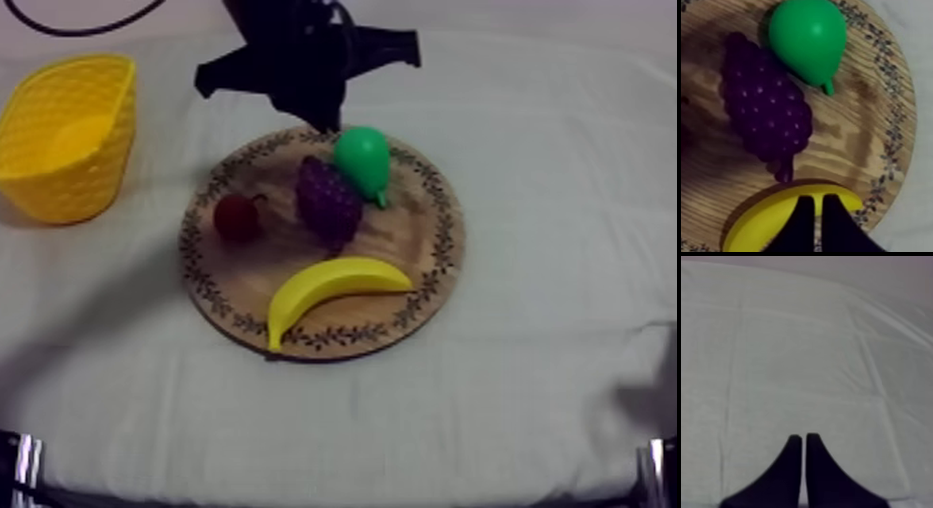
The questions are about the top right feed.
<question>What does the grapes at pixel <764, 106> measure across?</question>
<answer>about 6.5 cm</answer>
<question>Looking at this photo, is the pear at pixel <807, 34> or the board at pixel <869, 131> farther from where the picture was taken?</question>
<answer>the board</answer>
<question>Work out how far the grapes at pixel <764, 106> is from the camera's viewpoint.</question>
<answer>about 25.9 cm</answer>
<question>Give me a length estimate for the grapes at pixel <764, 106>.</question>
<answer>about 11.1 cm</answer>
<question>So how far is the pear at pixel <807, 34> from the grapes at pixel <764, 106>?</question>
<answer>about 6.7 cm</answer>
